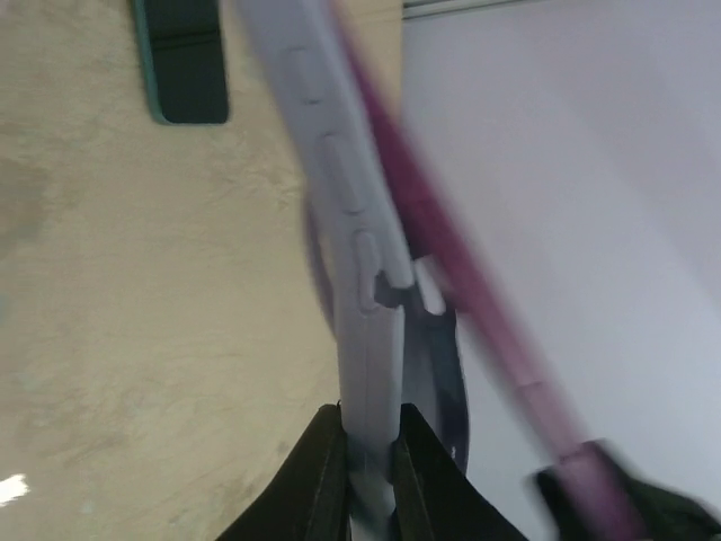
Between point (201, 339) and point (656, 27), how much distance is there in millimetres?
733

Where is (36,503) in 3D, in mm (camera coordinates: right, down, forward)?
(-167, 118, 223)

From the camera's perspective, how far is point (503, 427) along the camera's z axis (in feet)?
2.528

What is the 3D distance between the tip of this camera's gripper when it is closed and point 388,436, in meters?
0.020

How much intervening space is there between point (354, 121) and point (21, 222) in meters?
0.218

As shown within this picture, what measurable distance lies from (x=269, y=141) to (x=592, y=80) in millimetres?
538

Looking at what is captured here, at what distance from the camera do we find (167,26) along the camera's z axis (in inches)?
10.67

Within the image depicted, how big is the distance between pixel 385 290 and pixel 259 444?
1.247 ft

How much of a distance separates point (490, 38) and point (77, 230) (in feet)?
2.267

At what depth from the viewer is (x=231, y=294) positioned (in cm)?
35.4

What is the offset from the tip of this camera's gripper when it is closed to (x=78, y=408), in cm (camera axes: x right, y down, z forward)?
(-15.8, 4.2, 14.5)

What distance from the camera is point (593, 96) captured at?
2.172 ft

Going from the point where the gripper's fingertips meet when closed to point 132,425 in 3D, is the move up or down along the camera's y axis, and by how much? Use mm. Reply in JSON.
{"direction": "down", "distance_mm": 62}

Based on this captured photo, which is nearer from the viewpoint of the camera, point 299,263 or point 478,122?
point 299,263

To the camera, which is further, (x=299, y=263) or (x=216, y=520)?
(x=299, y=263)

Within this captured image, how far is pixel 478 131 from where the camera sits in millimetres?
729

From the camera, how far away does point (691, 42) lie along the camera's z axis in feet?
1.997

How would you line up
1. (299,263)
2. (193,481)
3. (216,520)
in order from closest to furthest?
(193,481)
(216,520)
(299,263)

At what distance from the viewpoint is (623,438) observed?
701mm

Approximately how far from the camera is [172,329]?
299mm

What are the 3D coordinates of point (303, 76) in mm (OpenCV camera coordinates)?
(-8, -27, 61)

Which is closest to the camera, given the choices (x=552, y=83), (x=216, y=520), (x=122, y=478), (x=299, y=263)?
(x=122, y=478)

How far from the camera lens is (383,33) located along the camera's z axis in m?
0.620

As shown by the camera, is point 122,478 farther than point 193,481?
No

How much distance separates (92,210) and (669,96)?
29.05 inches

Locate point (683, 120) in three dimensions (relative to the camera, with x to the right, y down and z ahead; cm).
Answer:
(46.0, -21.7, 62.3)

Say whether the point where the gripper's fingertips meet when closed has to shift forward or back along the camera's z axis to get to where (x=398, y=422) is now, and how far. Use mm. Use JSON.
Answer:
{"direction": "back", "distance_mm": 19}
